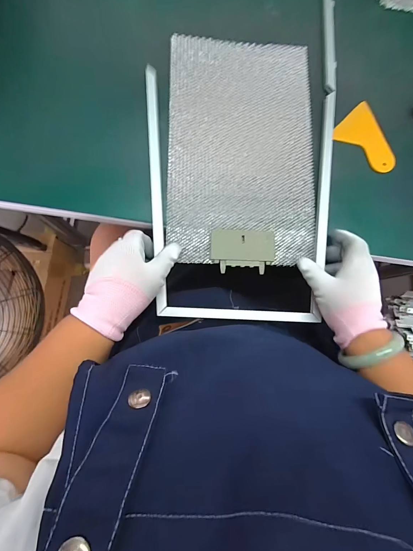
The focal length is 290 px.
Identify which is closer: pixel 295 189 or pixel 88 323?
pixel 88 323

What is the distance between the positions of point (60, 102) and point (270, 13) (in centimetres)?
38.0

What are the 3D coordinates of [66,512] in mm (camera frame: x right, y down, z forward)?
(-62, 105, 127)

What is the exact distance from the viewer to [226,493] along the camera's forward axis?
0.515ft

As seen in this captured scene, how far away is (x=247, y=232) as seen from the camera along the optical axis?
0.380 metres

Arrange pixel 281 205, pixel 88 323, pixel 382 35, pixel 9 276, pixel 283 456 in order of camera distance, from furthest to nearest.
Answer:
pixel 9 276 > pixel 382 35 > pixel 281 205 > pixel 88 323 > pixel 283 456

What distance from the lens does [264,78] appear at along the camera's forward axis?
1.390 feet

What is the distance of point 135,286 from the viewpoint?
1.001 feet

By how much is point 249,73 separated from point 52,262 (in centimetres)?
77.1

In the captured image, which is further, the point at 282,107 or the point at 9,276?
the point at 9,276

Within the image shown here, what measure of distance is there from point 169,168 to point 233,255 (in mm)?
145

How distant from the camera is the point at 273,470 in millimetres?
168

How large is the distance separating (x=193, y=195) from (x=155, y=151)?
2.96 inches

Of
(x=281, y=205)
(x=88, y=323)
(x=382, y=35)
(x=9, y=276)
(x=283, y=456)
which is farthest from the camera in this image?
(x=9, y=276)

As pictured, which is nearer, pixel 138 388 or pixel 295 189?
pixel 138 388

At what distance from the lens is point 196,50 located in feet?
1.356

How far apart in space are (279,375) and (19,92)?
526mm

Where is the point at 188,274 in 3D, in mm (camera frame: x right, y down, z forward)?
(-29, -1, 479)

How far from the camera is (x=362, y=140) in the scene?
0.424 m

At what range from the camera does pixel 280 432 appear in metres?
0.187

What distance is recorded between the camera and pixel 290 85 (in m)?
0.423

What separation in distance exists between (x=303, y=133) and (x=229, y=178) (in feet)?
0.427

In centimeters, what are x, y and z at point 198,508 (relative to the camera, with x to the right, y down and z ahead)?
(-0.4, 12.1, 14.9)
